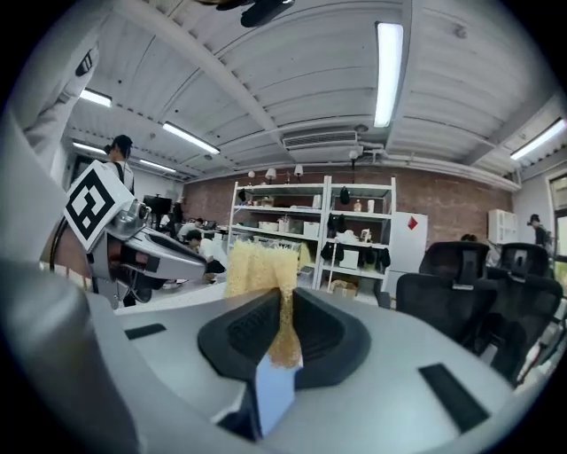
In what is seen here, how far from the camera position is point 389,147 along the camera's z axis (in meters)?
1.766

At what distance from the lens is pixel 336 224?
70.69 inches

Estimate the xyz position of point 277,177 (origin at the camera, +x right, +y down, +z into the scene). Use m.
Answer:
(-0.253, -1.043, 2.977)

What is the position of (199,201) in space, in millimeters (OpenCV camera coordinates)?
(-3252, -774, 4314)

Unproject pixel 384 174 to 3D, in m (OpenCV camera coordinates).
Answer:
(1.795, -0.917, 2.116)

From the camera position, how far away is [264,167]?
10.302ft

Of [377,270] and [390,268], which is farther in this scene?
[377,270]

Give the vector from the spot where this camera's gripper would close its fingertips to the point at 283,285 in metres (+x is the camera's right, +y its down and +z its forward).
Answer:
(0.003, -0.005, -0.009)

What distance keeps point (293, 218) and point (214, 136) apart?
2431mm

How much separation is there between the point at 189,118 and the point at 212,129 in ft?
1.595

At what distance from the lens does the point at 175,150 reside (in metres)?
2.707

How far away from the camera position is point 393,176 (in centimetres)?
203.5

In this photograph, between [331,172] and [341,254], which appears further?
[331,172]

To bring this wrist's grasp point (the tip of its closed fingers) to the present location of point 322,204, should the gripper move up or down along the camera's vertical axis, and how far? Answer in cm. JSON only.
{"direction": "up", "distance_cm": 34.8}

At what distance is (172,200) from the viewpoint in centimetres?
454.4

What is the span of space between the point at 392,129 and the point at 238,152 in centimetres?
322.2

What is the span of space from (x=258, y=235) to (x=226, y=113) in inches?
89.08

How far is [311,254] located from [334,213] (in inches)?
33.81

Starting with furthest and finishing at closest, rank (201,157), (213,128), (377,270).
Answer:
(201,157)
(213,128)
(377,270)

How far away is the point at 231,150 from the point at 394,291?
14.060 ft

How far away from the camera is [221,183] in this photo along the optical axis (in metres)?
3.875

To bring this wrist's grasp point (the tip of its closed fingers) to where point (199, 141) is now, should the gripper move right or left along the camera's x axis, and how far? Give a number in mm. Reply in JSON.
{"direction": "left", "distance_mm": 1577}

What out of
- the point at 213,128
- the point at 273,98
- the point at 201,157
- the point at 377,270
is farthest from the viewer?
the point at 201,157

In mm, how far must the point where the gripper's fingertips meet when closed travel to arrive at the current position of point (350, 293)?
1984

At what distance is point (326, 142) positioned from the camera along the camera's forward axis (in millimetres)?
1878

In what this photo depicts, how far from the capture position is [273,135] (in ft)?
6.749

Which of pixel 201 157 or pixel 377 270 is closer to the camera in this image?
pixel 377 270
